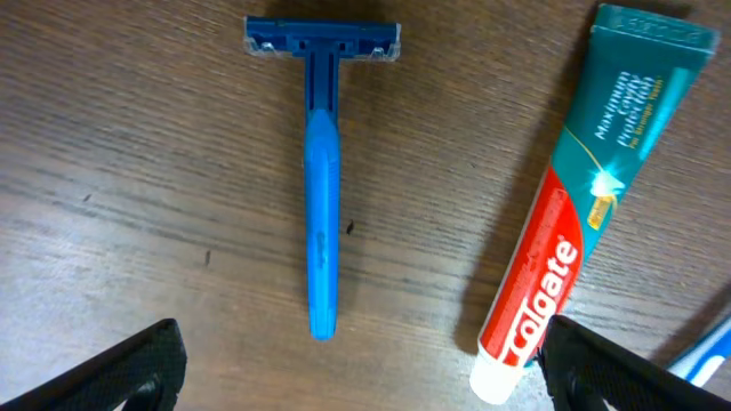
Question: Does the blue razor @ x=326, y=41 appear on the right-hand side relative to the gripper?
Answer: Nope.

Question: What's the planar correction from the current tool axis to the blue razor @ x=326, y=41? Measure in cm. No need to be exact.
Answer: It's 1 centimeter to the left and 7 centimeters up in the gripper's frame.

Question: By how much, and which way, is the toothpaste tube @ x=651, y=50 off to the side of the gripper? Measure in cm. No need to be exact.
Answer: That's 8 centimeters to the right.

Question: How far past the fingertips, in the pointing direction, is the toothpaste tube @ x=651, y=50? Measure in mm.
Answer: I'd say 45 millimeters.

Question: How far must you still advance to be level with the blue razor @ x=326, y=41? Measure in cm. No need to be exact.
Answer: Still 4 centimeters.

